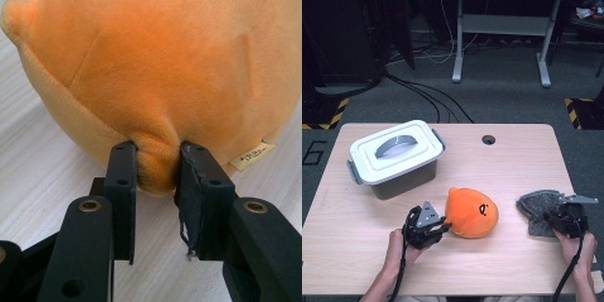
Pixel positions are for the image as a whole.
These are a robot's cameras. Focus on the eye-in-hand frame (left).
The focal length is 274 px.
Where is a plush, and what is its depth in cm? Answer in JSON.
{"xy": [164, 69], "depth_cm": 9.0}
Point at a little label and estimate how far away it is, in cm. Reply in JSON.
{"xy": [252, 154], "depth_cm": 11.1}
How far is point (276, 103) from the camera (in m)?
0.100
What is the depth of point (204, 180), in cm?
7.7
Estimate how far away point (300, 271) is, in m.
0.051
